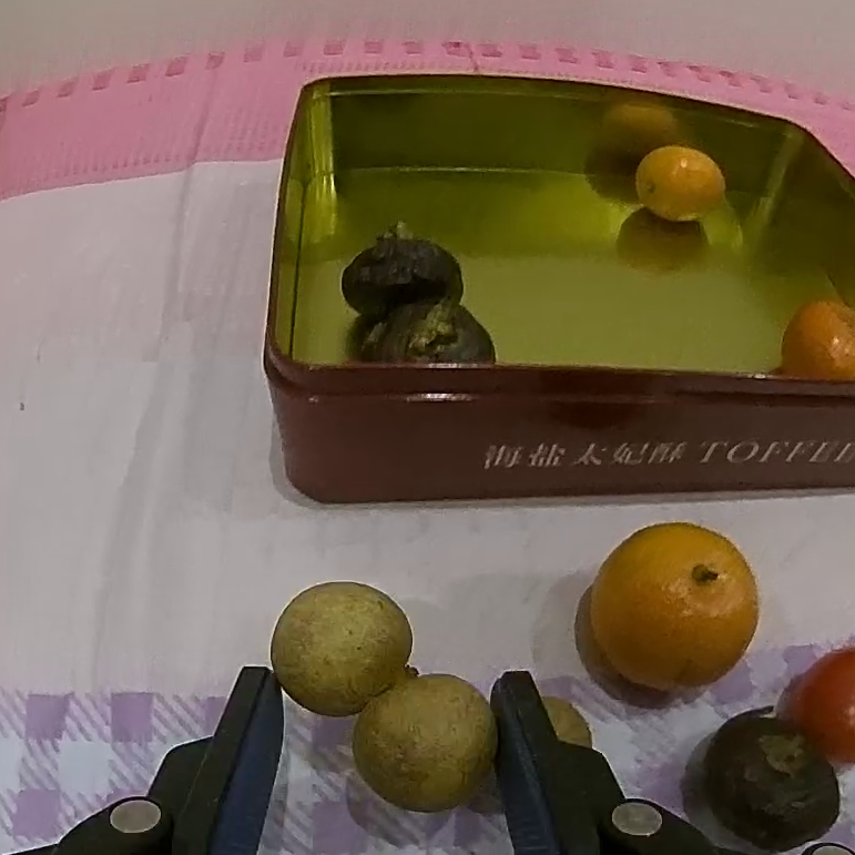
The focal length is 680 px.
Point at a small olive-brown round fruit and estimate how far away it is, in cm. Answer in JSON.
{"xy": [338, 648], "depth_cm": 11.1}
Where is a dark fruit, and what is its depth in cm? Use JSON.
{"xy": [770, 783], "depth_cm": 12.4}
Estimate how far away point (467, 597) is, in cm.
17.4
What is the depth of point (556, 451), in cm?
17.1
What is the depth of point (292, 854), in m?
0.14
